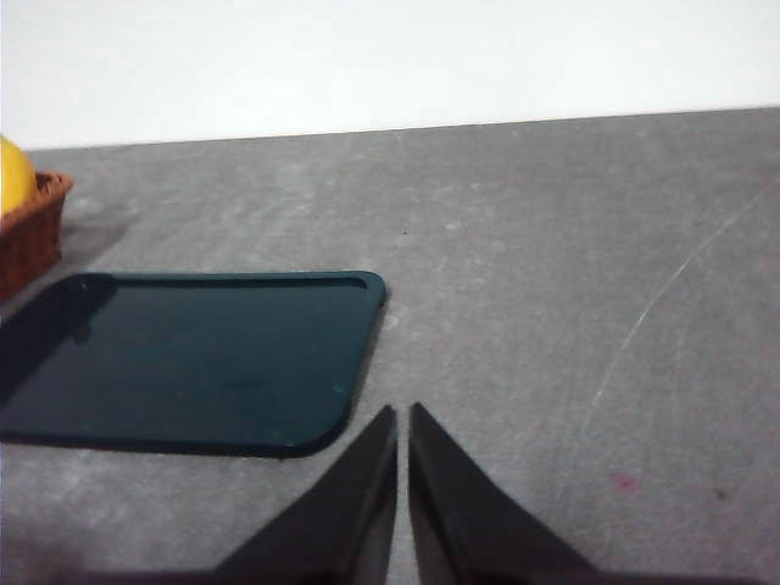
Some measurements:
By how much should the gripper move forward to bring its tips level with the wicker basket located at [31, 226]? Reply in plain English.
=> In the pointing direction, the distance still to close between the jaws and the wicker basket located at [31, 226] is 12.6 inches.
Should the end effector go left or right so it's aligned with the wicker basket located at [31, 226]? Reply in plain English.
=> For alignment with the wicker basket located at [31, 226], the direction of travel is left.
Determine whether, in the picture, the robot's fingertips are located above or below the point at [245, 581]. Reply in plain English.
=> In the picture, the robot's fingertips are above the point at [245, 581].
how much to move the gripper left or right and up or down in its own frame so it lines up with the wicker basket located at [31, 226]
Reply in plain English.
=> The alignment correction needed for the wicker basket located at [31, 226] in gripper coordinates is 11.4 inches left and 1.5 inches down.
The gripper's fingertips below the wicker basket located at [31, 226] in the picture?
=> Yes.
